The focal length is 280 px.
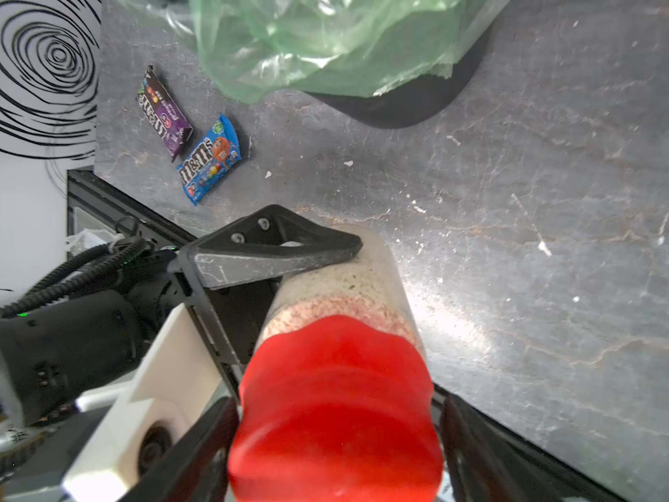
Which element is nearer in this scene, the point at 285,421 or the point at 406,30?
the point at 285,421

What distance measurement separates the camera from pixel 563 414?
0.293m

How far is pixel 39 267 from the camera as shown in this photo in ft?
1.916

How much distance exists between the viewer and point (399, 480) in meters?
0.075

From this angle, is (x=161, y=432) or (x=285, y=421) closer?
(x=285, y=421)

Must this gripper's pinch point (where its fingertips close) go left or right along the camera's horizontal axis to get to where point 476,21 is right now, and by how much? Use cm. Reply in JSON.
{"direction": "right", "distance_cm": 6.4}

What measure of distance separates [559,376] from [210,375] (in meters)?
0.335

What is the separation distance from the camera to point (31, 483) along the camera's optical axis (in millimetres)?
96

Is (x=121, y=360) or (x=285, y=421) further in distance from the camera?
(x=121, y=360)

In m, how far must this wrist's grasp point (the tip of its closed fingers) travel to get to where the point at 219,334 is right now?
0.089

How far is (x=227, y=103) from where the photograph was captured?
387 mm

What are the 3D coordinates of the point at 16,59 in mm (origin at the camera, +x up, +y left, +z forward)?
(278, 492, 446)

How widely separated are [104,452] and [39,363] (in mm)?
101

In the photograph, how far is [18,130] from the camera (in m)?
0.480

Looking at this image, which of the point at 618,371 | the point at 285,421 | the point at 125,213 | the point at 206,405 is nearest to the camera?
the point at 285,421

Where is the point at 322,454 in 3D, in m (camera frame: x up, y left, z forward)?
(-0.049, 0.003, 0.072)

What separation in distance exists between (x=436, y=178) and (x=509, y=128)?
7.7cm

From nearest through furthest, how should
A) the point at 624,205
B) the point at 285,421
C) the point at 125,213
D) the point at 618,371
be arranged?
the point at 285,421
the point at 624,205
the point at 618,371
the point at 125,213

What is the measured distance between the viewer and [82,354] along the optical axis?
17.0cm

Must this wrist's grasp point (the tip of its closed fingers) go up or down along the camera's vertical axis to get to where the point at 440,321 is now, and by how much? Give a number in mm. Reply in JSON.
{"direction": "down", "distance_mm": 27}

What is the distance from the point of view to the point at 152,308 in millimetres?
204

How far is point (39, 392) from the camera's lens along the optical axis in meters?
0.152

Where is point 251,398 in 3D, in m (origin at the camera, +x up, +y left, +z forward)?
(-0.041, 0.024, 0.084)

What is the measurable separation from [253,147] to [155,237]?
0.792ft

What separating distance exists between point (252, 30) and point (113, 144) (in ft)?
1.823

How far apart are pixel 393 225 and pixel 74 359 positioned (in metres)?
0.286

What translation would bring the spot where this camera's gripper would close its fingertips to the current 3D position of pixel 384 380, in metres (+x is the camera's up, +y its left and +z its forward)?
(0.016, -0.011, -0.016)
